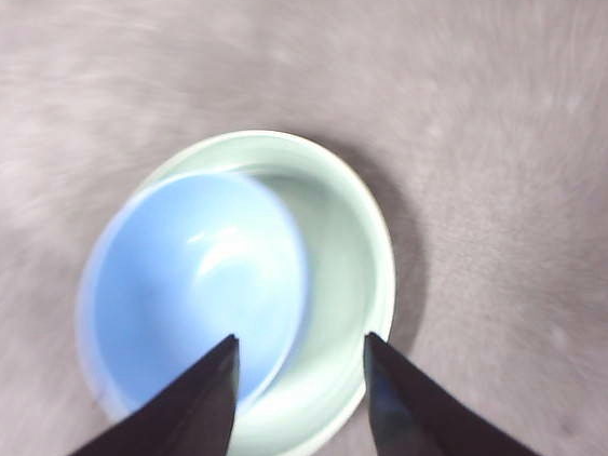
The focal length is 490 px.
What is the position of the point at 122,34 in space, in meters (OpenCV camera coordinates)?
(-0.157, -0.168, 0.424)

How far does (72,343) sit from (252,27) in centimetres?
26.4

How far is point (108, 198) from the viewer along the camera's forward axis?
0.373 meters

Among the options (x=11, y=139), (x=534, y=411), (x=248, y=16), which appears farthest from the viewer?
(x=11, y=139)

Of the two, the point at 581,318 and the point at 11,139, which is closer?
the point at 581,318

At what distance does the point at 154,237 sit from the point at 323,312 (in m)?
0.110

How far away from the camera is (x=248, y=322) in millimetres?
286

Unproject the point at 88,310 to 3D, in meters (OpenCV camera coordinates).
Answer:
(-0.121, 0.046, 0.271)

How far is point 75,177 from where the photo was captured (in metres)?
0.395

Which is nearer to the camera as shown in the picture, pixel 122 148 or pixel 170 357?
pixel 170 357

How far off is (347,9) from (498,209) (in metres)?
0.174

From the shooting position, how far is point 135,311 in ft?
0.949

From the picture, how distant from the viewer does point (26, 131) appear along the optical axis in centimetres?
43.9

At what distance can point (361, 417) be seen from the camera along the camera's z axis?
0.836 feet

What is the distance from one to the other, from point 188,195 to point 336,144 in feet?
0.322

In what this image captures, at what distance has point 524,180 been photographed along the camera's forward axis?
25.7 centimetres

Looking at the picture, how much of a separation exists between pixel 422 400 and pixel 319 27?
0.998ft

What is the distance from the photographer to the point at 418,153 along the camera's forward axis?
28.4 cm

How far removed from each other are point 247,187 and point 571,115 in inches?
6.79

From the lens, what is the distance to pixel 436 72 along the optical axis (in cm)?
29.4

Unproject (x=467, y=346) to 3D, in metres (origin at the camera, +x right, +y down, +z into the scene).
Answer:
(0.082, 0.059, 0.245)

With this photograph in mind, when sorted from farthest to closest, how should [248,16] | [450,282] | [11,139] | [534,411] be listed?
[11,139] → [248,16] → [450,282] → [534,411]

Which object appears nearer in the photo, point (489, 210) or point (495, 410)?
point (495, 410)
